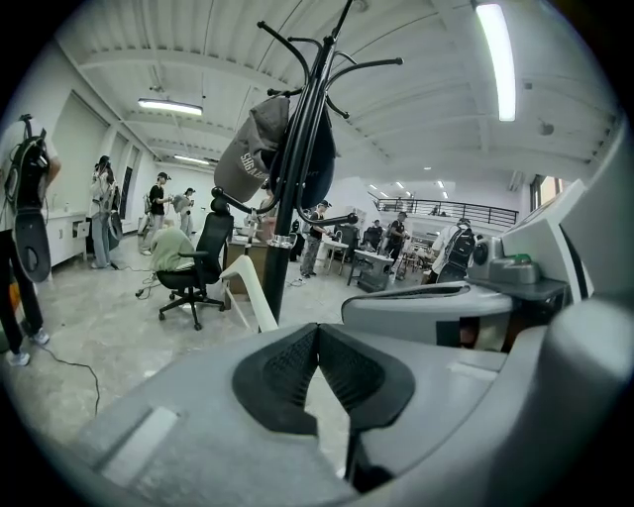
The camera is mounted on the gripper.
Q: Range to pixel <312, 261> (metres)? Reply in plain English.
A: The camera sees pixel <312, 261> at a depth of 3.281 m.
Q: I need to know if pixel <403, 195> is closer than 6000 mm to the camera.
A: yes
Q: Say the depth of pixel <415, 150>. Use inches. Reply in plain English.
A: The z-distance from the camera to pixel <415, 150> is 87.3 in.
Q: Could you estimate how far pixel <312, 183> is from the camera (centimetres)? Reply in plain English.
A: The depth of pixel <312, 183> is 34.6 cm.
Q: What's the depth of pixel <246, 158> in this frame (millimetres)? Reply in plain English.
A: Pixel <246, 158> is at a depth of 262 mm.
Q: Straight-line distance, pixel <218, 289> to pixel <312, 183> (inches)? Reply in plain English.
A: Measured in 3D, the distance from pixel <218, 289> to pixel <312, 183> is 80.1 in.
